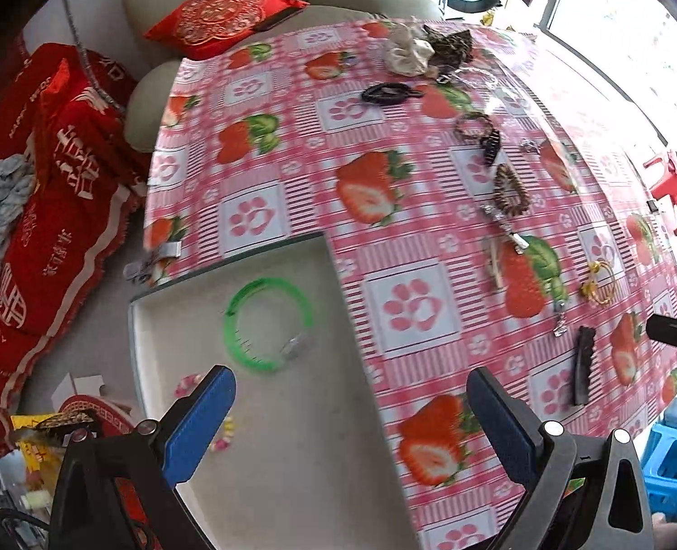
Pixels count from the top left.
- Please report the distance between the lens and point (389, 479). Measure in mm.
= 183
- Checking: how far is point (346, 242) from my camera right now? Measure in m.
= 0.25
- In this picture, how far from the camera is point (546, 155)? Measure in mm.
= 258
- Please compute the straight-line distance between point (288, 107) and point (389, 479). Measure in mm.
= 419
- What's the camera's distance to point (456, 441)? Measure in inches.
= 8
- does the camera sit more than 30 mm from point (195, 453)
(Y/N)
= Y
